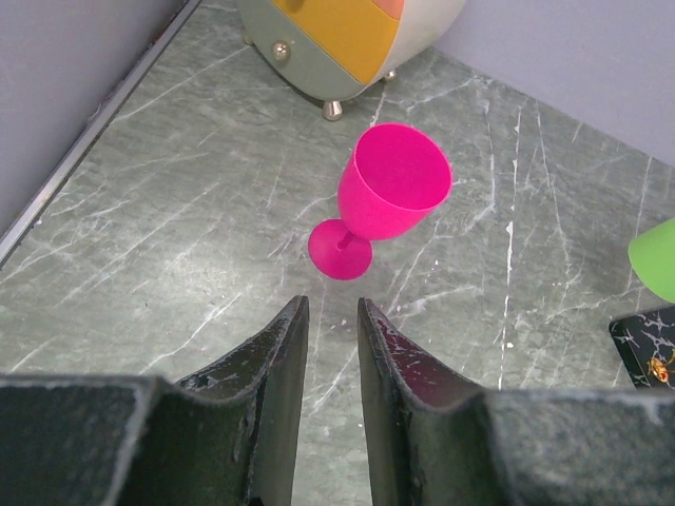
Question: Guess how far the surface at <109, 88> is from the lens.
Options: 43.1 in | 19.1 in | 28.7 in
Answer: 19.1 in

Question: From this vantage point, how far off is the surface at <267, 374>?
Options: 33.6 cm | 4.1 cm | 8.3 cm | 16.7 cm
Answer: 8.3 cm

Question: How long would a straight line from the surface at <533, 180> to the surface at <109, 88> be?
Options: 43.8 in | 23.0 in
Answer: 23.0 in

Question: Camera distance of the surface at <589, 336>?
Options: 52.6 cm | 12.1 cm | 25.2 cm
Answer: 52.6 cm

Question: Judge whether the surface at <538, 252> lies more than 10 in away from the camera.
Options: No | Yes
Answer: Yes

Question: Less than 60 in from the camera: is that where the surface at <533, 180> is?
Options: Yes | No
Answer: Yes

